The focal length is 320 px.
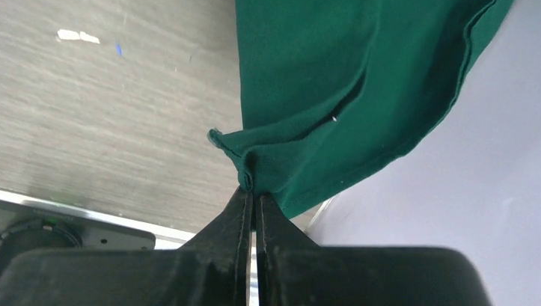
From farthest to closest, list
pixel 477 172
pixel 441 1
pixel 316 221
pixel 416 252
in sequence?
pixel 316 221 > pixel 477 172 > pixel 441 1 > pixel 416 252

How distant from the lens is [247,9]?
0.20 m

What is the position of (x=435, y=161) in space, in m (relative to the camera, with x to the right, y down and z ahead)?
(0.164, 0.009, 0.325)

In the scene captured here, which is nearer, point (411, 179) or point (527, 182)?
point (527, 182)

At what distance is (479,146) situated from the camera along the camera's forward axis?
0.29 meters

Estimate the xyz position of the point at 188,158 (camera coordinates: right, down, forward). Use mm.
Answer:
(-79, 6, 306)

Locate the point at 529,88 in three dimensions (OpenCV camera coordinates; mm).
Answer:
(213, -53, 271)

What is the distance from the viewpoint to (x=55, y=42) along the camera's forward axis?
0.758 ft

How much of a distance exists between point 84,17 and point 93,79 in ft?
0.15

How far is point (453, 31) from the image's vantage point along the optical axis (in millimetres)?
261

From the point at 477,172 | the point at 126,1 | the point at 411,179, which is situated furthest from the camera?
the point at 411,179

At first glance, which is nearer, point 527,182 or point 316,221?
point 527,182

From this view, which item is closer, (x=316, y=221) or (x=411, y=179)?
(x=411, y=179)

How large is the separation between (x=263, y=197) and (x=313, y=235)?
33.1 centimetres

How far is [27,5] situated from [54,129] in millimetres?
95

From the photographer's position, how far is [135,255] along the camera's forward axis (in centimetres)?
3.4

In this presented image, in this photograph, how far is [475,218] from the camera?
0.28 meters

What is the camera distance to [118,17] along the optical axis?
0.769 ft

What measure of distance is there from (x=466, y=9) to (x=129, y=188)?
329 mm

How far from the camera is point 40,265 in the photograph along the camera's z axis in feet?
0.11

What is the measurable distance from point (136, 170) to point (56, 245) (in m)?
0.09

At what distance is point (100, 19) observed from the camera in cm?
23.2

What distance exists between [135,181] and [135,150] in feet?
0.11
